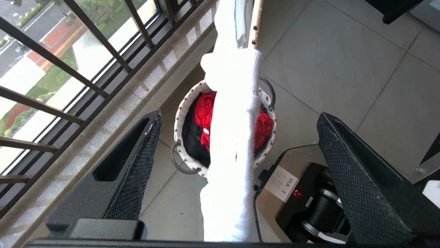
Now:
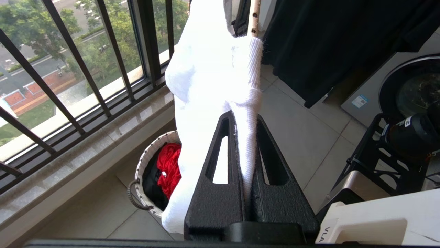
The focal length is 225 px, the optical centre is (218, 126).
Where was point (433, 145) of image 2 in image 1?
out of view
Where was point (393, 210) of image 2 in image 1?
out of view
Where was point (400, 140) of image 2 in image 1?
out of view
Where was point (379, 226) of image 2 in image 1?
out of view
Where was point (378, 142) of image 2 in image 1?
out of view
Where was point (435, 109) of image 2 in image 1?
out of view
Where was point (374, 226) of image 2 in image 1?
out of view
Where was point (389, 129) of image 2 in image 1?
out of view
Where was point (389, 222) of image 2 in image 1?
out of view
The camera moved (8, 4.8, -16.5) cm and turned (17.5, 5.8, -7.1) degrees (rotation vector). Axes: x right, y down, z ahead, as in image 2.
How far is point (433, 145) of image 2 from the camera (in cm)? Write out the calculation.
Same point in image 1: out of view, so can't triangulate
Estimated depth ≈ 42.6 cm
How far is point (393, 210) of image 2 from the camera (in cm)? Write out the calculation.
Same point in image 1: out of view, so can't triangulate
Estimated depth ≈ 27.5 cm
